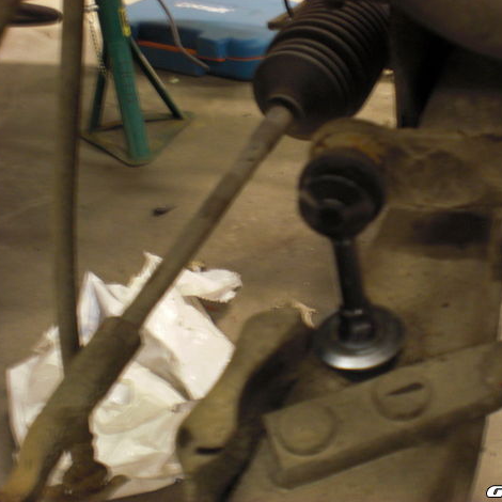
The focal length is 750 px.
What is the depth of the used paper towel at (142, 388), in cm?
78.8
